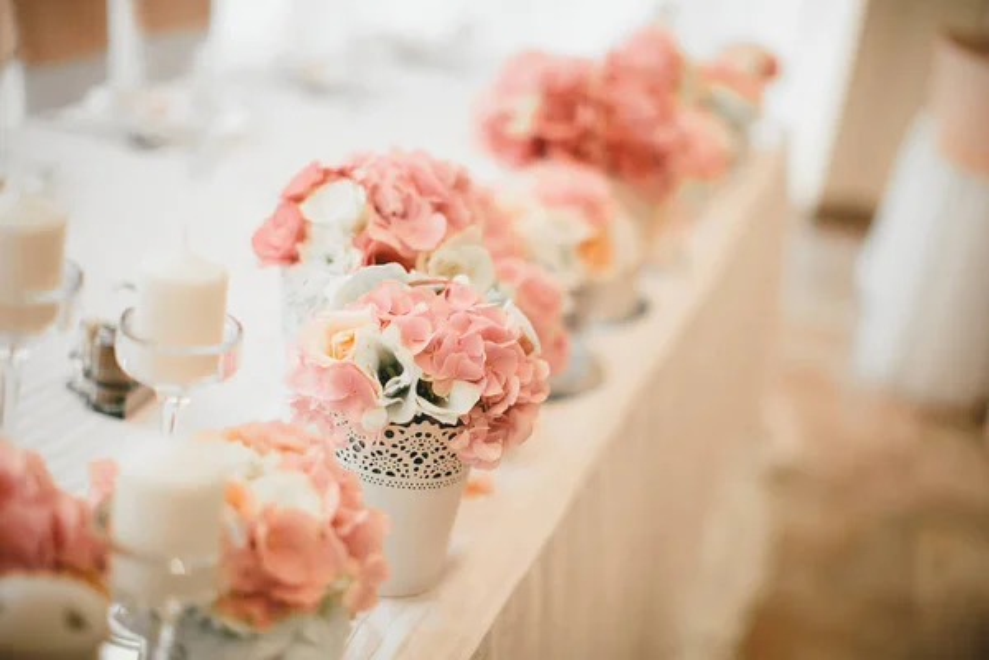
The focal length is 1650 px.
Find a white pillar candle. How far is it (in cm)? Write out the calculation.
Location: (168, 518)
Edge pixels: (150, 603), (187, 439)
Span in the image = √((187 − 150)² + (603 − 439)²) = 168 px
Actual span ≈ 9.7 cm
Depth = focal length × actual span ÷ span in the image = 1650 × 9.7 ÷ 168 = 95.3 cm
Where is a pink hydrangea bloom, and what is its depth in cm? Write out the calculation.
Location: (295, 537)
Edge pixels: (236, 428), (351, 612)
Span in the image = √((351 − 236)² + (612 − 428)²) = 217 px
Actual span ≈ 13.3 cm
Depth = focal length × actual span ÷ span in the image = 1650 × 13.3 ÷ 217 = 101.1 cm
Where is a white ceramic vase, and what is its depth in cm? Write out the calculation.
Location: (411, 497)
Edge pixels: (403, 426), (421, 593)
Span in the image = √((421 − 403)² + (593 − 426)²) = 168 px
Actual span ≈ 12.1 cm
Depth = focal length × actual span ÷ span in the image = 1650 × 12.1 ÷ 168 = 118.8 cm
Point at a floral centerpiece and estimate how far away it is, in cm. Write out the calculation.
Location: (391, 233)
Edge pixels: (276, 210), (546, 276)
Span in the image = √((546 − 276)² + (276 − 210)²) = 278 px
Actual span ≈ 21.9 cm
Depth = focal length × actual span ÷ span in the image = 1650 × 21.9 ÷ 278 = 130.0 cm
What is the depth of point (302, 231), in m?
1.30
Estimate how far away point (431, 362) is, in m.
1.14
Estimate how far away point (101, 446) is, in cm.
131.6
